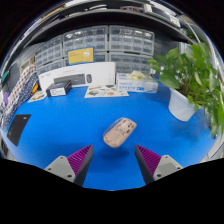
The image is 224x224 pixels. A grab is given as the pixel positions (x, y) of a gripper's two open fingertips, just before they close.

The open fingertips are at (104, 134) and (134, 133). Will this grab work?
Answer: No

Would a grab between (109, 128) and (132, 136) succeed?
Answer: Yes

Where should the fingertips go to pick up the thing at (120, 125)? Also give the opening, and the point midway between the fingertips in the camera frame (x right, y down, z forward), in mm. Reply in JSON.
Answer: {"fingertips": [[112, 126], [130, 138]], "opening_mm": 68, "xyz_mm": [26, 60, 245]}

